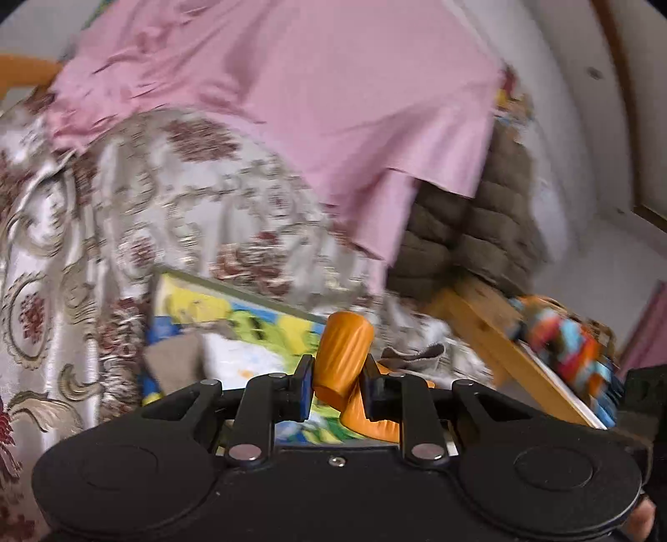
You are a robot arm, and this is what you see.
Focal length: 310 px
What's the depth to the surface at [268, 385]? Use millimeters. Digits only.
96

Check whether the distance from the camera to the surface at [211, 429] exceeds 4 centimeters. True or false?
true

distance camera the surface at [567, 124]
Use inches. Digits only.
57.3

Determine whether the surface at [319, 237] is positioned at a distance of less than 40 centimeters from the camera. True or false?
false

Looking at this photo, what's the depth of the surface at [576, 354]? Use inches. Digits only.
21.4

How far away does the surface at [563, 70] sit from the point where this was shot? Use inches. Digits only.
47.3

